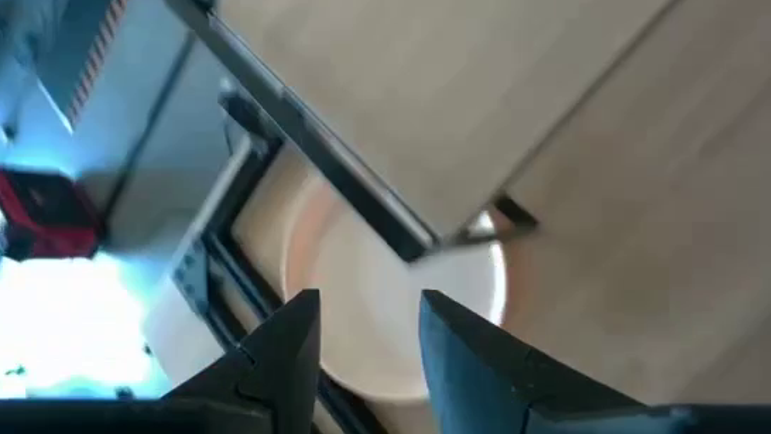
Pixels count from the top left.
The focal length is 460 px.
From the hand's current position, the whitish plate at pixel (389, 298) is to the right.
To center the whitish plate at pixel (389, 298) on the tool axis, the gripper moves 1.3 inches to the right and 4.7 inches down.
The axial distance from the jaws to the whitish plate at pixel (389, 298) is 9.0 inches.
